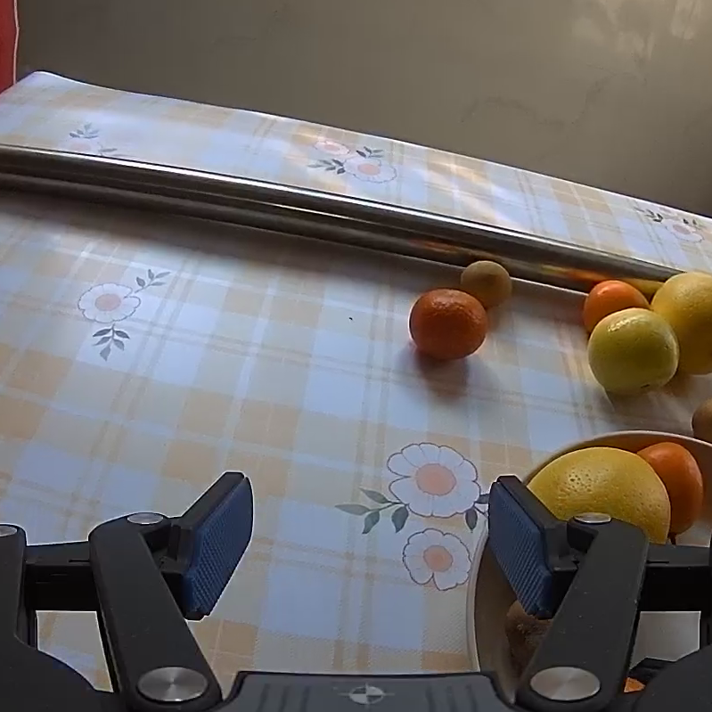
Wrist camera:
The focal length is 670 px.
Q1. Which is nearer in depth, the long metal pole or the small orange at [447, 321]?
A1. the small orange

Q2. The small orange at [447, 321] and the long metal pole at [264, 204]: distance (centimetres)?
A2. 13.3 cm

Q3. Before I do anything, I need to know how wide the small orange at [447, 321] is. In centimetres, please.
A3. 3.7 cm

